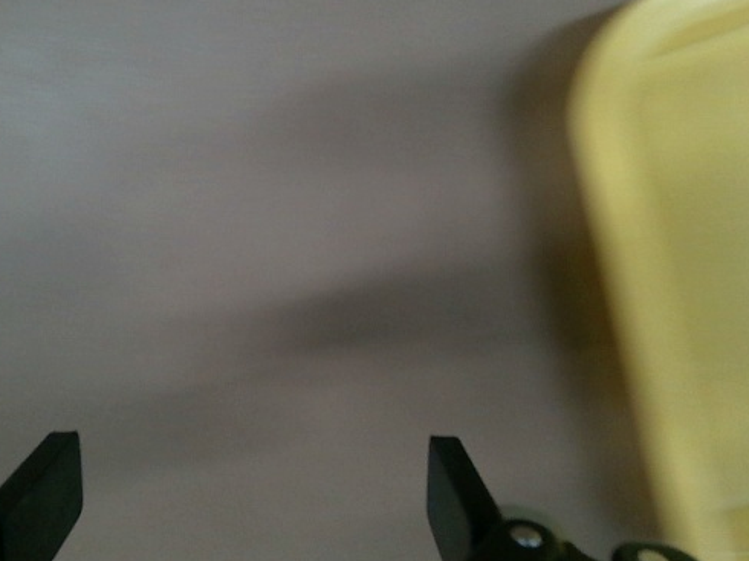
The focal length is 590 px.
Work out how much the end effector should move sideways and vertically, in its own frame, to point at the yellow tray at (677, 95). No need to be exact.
Move the gripper 148 millimeters to the right and 104 millimeters up.
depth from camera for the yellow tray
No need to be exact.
About 211 millimeters.
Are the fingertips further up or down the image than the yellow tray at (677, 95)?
In the image, the fingertips appear further down.
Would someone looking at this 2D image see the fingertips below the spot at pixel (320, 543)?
No.
